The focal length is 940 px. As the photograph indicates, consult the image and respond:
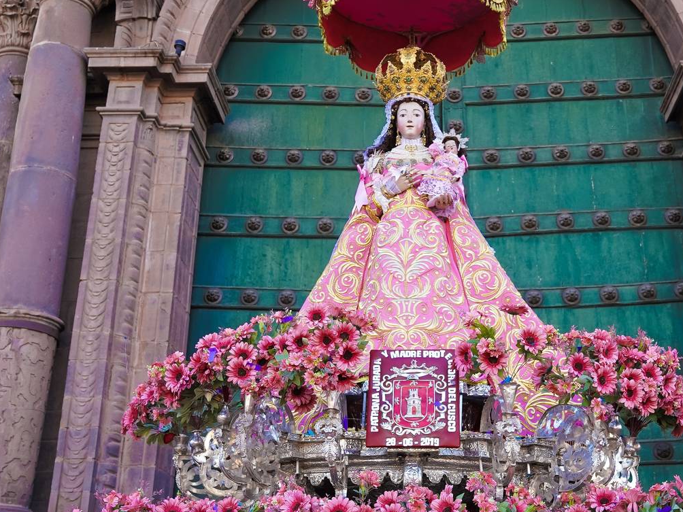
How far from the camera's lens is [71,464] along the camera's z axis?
7366 millimetres

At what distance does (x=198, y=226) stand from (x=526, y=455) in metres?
5.27

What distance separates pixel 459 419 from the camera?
437cm

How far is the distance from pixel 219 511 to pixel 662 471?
482 centimetres

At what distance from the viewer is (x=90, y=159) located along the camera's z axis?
8.86m

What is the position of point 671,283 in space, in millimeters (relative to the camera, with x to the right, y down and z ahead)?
(3072, 253, 8465)

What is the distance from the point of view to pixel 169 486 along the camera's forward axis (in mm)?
7775

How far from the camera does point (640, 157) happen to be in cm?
899

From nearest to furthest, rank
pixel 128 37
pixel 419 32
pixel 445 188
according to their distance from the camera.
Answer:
1. pixel 445 188
2. pixel 419 32
3. pixel 128 37

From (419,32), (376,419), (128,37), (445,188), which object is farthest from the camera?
(128,37)

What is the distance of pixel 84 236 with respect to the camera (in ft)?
27.8

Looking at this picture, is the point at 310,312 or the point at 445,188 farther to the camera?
the point at 445,188

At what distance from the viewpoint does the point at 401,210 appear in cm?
592

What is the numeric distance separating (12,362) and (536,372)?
178 inches

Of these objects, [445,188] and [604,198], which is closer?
[445,188]

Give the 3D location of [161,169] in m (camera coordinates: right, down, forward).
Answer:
(-1.59, -0.77, 8.63)

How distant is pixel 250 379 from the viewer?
4.62 metres

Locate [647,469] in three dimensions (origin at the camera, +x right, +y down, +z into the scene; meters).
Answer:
(2.63, 1.84, 7.80)

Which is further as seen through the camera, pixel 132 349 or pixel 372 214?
pixel 132 349

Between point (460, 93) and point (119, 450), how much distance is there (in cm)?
476

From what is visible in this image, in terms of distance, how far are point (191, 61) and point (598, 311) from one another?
4.45m

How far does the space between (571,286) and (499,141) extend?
169 centimetres

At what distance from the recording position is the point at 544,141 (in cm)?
925
